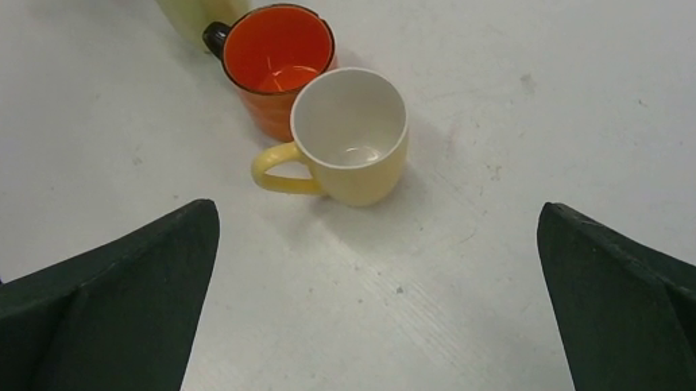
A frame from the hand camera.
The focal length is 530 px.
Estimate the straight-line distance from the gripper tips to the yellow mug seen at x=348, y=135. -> About 0.297 m
